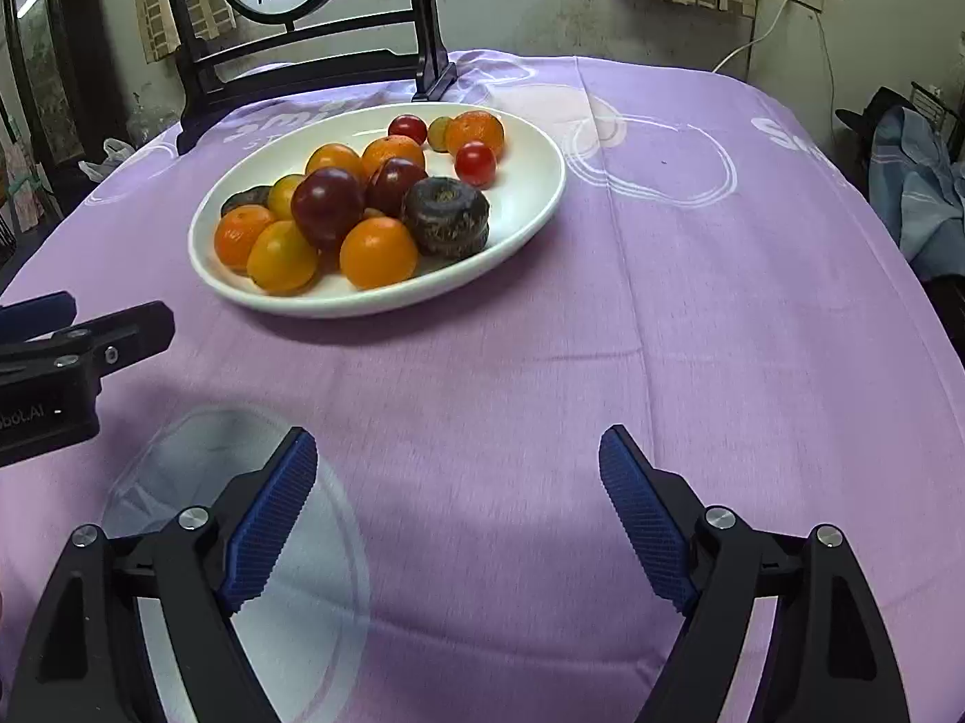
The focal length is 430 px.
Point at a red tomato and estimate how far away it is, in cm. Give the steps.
Location: (474, 165)
Edge pixels: (455, 161), (496, 166)
Span in pixels = √((496 − 455)² + (166 − 161)²) = 41 px
Actual span ≈ 2.8 cm
Distance from the camera = focal length × actual span ÷ span in pixels = 430 × 2.8 ÷ 41 = 29.4 cm
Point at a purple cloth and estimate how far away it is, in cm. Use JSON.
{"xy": [712, 295], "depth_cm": 20.5}
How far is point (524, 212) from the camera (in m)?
0.252
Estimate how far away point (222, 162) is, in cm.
37.7
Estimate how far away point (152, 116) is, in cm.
112.2
